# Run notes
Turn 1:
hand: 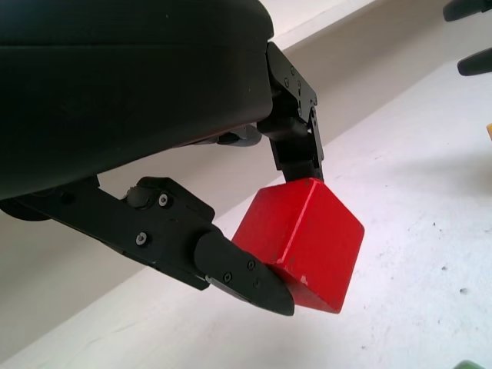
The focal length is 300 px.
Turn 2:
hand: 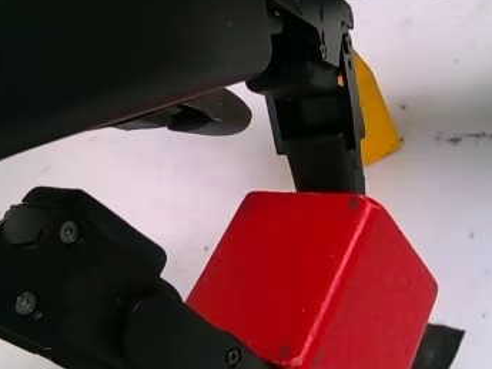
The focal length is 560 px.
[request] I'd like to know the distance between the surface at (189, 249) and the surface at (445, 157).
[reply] approx. 0.142m
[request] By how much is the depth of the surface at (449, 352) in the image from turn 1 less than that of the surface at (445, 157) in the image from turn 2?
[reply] 0.117m
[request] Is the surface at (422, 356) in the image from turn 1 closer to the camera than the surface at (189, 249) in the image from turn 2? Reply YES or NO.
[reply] YES
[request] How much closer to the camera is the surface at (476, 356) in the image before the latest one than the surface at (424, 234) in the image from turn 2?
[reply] 0.096m
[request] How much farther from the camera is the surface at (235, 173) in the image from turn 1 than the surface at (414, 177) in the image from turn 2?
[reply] 0.270m
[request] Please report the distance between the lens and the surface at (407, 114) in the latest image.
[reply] approx. 0.323m
